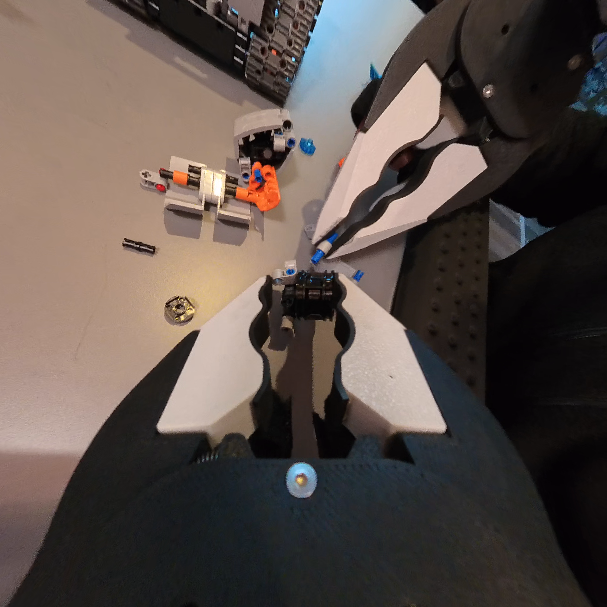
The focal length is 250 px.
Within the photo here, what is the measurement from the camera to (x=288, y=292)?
14.4 centimetres

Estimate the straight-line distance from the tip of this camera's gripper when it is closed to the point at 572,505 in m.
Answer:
0.211

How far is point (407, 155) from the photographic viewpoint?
0.176 meters

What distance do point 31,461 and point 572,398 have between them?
0.294 metres

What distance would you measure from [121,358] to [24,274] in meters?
0.062

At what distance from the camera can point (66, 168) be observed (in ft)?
0.490

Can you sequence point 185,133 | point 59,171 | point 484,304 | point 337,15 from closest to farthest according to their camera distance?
point 59,171
point 185,133
point 484,304
point 337,15

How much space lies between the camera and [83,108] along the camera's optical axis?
0.164m

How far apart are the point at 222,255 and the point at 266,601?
163 mm

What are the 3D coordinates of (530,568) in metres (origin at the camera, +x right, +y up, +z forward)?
(0.037, -0.043, 0.042)

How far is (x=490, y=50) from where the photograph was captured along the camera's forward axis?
0.397ft

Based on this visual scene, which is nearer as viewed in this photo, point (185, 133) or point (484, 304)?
point (185, 133)

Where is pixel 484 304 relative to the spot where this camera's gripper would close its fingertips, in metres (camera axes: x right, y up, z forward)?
(0.173, -0.017, 0.092)

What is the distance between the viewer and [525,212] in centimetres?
34.7

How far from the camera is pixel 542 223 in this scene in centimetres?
35.1

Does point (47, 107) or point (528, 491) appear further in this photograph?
point (47, 107)

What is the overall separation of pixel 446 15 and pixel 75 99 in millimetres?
218

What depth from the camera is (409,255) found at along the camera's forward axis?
0.238 metres

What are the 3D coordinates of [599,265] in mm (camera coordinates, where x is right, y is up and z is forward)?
(231, 30, 199)

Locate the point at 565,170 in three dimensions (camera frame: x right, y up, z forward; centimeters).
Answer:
(29.3, 14.8, 28.4)

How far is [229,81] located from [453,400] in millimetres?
290

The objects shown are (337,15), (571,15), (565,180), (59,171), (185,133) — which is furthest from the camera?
(337,15)

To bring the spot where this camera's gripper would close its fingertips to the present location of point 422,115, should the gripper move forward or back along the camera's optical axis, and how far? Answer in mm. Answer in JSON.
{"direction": "back", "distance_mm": 20}

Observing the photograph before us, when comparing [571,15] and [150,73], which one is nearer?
[571,15]

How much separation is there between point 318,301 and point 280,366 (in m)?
0.054

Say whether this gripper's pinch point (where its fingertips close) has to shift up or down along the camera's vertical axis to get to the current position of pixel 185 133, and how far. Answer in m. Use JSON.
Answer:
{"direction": "up", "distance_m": 0.111}

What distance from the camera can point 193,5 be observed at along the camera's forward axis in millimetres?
184
